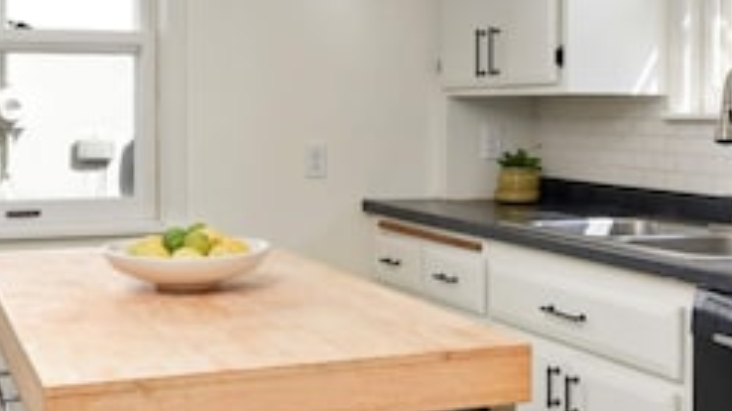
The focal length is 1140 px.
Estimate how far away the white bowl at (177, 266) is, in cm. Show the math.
Edge pixels: (105, 260), (268, 255)
Physical span: about 26.7 cm
Span in the image = sqrt((268 - 105)^2 + (260 - 255)^2) = 163 px
Distance from the camera = focal length * physical span / span in the image = 1140 * 26.7 / 163 = 186.7 cm
